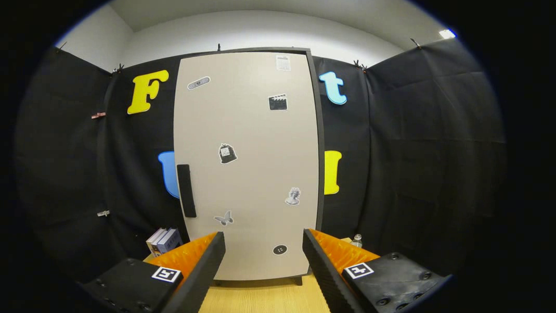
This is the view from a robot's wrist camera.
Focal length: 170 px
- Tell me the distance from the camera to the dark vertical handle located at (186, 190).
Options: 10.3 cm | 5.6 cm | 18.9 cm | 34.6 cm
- 34.6 cm
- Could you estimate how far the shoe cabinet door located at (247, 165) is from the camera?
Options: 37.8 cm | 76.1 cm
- 37.8 cm
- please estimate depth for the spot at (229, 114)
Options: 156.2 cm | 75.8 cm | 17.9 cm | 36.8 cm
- 36.8 cm
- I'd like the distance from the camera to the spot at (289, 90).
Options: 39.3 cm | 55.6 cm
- 39.3 cm
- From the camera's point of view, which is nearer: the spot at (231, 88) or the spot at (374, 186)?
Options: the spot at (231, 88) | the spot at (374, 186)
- the spot at (231, 88)
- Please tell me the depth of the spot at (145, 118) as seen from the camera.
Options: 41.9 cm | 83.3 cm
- 83.3 cm
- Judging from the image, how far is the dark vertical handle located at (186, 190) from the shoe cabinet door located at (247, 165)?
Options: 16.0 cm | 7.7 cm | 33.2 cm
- 16.0 cm
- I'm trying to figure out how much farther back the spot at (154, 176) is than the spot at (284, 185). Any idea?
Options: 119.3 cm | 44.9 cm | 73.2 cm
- 44.9 cm
